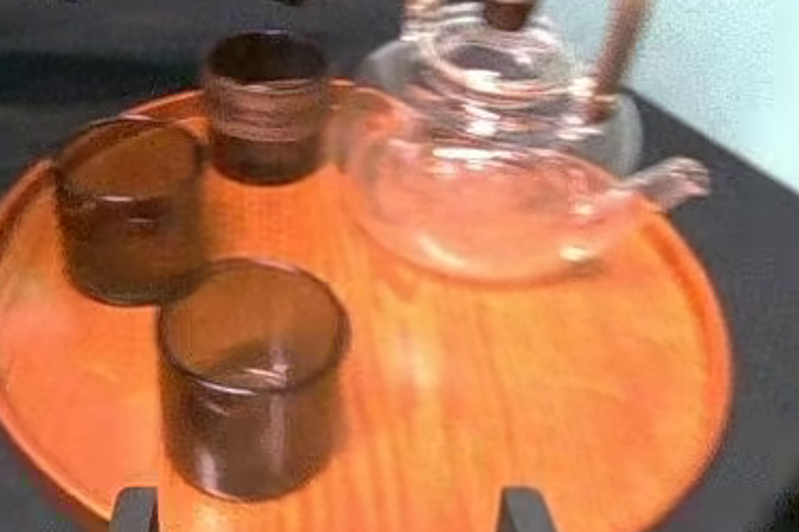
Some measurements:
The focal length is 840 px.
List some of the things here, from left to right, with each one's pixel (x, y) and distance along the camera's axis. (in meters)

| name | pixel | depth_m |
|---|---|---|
| brown glass cup | [129, 189] | 0.402 |
| brown glass cup | [251, 355] | 0.337 |
| brown glass cup | [265, 95] | 0.411 |

